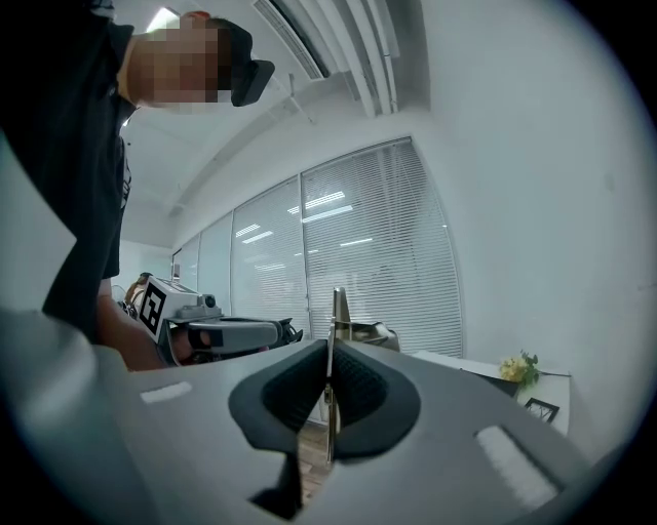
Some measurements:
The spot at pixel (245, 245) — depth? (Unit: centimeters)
162.5 centimeters.
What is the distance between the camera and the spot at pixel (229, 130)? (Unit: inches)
62.9 inches.
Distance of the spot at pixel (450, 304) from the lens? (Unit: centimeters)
81.9 centimeters.
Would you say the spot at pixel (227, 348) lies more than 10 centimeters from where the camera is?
Yes.
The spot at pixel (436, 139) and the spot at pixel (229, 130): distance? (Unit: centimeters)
254.7 centimeters.
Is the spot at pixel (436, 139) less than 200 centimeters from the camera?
Yes.
